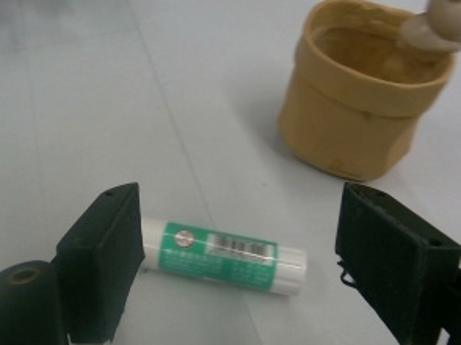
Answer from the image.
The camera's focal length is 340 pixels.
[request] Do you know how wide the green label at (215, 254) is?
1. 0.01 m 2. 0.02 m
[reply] 2
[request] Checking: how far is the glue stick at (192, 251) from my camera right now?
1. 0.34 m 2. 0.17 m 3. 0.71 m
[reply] 2
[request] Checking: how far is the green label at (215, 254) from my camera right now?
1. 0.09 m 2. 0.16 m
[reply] 2
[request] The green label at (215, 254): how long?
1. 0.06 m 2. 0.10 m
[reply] 1
